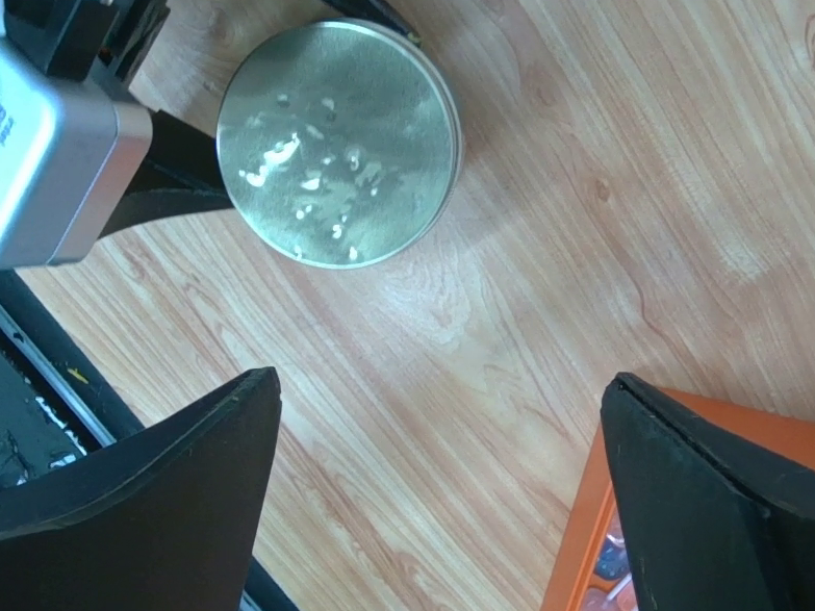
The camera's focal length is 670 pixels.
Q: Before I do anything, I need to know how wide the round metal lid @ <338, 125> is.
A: roughly 8.2 centimeters
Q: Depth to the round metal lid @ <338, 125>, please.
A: roughly 22.2 centimeters
